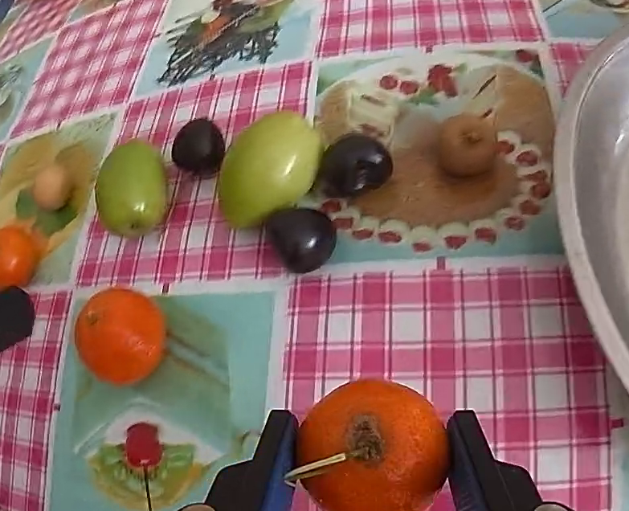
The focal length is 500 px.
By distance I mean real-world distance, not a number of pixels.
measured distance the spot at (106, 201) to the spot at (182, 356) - 7.9 centimeters
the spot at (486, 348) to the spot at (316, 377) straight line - 6.3 centimeters
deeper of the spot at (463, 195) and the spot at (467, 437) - the spot at (463, 195)
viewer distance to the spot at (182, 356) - 19.9 centimeters
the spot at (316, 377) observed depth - 17.9 centimeters
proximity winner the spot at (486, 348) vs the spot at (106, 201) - the spot at (486, 348)
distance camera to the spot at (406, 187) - 20.1 centimeters
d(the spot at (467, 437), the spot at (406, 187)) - 12.4 centimeters
